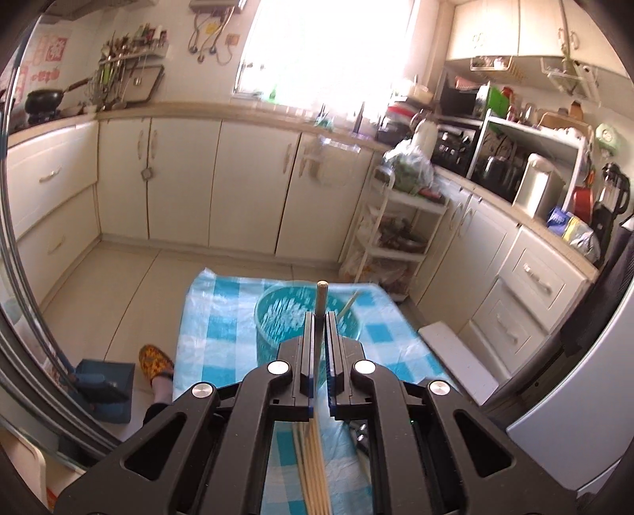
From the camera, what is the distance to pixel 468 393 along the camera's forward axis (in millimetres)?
580

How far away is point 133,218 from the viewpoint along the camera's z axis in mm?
1058

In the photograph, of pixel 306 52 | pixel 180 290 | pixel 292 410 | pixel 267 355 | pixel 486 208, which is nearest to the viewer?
pixel 292 410

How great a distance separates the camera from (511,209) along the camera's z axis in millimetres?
694

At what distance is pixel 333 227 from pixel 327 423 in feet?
3.537

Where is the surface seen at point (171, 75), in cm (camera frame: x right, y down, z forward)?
(-95.0, -120.7, 106.0)

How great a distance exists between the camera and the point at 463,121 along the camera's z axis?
3.573ft

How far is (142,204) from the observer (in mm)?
1033

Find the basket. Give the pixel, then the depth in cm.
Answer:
(273, 316), 33.6 cm

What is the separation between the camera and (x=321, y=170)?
1.006 m

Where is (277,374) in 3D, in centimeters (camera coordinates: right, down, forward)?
(-1.2, 3.9, 7.3)

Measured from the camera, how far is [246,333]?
427 millimetres

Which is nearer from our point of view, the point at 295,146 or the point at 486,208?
the point at 486,208

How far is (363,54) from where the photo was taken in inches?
49.91

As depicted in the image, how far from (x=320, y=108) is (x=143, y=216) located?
4.262 ft

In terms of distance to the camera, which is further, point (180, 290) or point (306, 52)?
point (306, 52)

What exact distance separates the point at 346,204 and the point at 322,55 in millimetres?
1116

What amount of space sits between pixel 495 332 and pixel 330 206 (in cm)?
97.5
